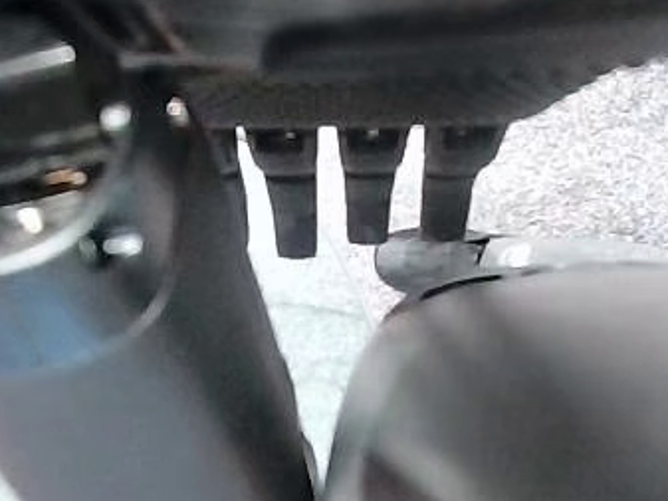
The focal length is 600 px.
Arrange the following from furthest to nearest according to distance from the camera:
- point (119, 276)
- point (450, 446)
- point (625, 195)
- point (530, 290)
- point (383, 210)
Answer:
point (625, 195) > point (383, 210) > point (530, 290) > point (450, 446) > point (119, 276)

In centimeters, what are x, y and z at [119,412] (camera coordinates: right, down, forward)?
(-2.2, 1.7, 6.0)

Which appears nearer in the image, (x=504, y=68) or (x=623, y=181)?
(x=504, y=68)

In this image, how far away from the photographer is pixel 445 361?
0.099m

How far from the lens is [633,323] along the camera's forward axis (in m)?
0.092

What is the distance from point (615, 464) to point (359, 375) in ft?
0.157

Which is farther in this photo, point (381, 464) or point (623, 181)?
point (623, 181)

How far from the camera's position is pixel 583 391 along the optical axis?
0.273 ft

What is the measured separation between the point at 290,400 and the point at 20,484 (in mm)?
35

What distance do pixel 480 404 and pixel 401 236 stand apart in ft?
0.257

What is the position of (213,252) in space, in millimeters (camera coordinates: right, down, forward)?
(-13, 0, 64)

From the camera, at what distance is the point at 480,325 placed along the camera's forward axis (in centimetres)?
10.3

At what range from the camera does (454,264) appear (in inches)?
5.95

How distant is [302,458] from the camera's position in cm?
8.5

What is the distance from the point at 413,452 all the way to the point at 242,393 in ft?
0.099

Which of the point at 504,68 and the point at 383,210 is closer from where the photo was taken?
the point at 504,68

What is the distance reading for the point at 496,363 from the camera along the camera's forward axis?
94 millimetres

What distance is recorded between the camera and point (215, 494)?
0.230ft

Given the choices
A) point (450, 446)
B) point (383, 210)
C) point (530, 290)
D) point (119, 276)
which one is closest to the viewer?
point (119, 276)

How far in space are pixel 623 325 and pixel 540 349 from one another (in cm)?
1.3

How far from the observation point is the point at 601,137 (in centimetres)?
55.2

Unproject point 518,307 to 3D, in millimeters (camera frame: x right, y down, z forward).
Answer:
(32, 10, 105)

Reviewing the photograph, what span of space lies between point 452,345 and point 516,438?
0.024 metres
